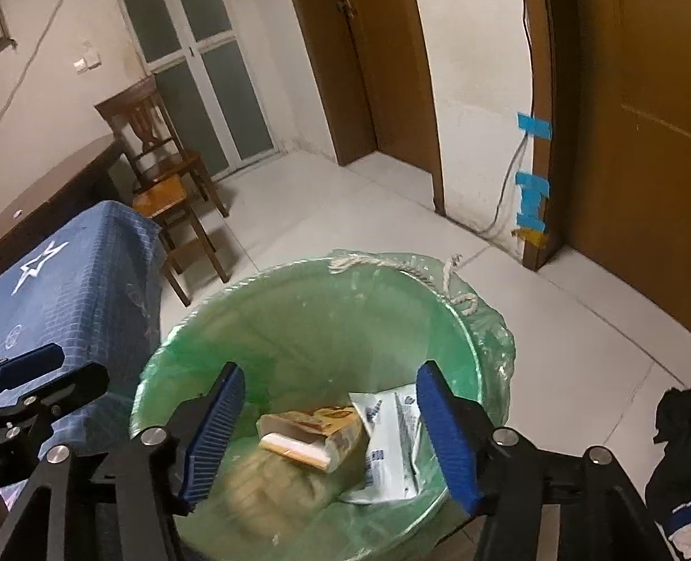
Depth-wise, which is further back, the spot at pixel <173, 91> or the spot at pixel <267, 501>?
=> The spot at pixel <173, 91>.
How far away from the viewer does the spot at pixel <543, 171> sit?
=> 925mm.
Camera distance of the spot at pixel <143, 117>?
=> 1722mm.
Of the spot at pixel <304, 47> and the spot at pixel <514, 193>, is the latter farther from the camera? Answer yes or no.
=> No.
Between the spot at pixel <143, 117> and the spot at pixel <543, 171>, how far is it?
=> 2142mm.
